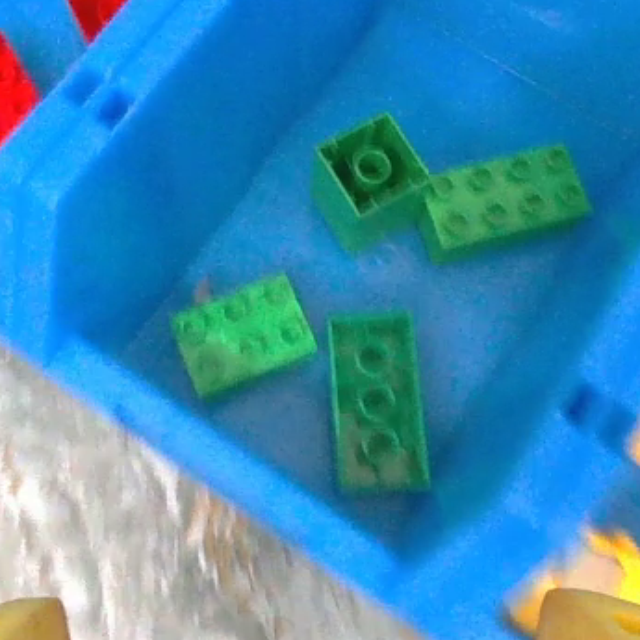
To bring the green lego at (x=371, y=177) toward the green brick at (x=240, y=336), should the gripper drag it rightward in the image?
no

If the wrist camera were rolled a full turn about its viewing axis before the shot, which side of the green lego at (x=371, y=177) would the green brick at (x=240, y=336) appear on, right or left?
left

